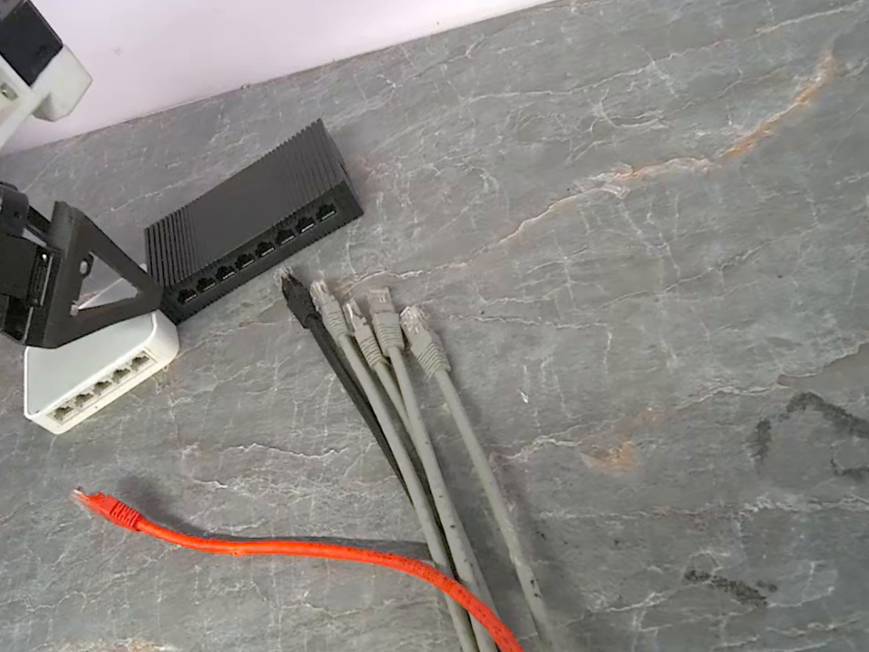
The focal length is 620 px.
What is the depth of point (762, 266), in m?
0.27
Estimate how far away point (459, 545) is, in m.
0.25
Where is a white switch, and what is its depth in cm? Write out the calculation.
Position in the image: (104, 374)
Opposite edges: (23, 397), (178, 351)
Size in pixels = √((178 - 23)² + (397 - 351)²) = 162 px
True size ≈ 10.6 cm
Distance from the camera = focal length × true size / size in pixels = 620 × 10.6 / 162 = 40.6 cm
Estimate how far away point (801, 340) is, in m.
0.25
